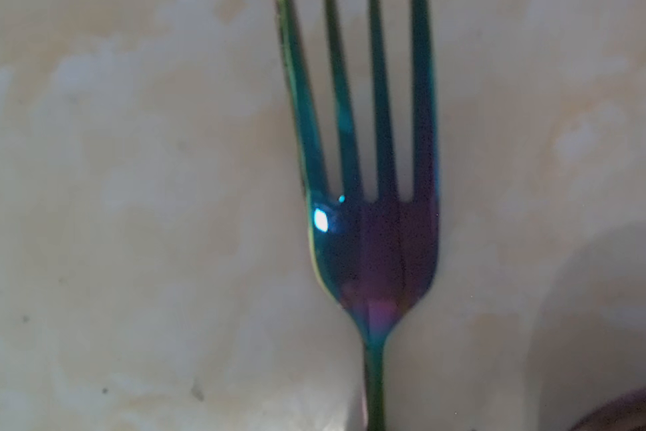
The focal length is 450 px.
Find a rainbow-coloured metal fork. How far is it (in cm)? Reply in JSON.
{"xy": [373, 239], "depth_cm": 8.3}
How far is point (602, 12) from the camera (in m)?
0.074
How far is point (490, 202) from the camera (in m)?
0.082
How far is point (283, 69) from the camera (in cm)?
8.0
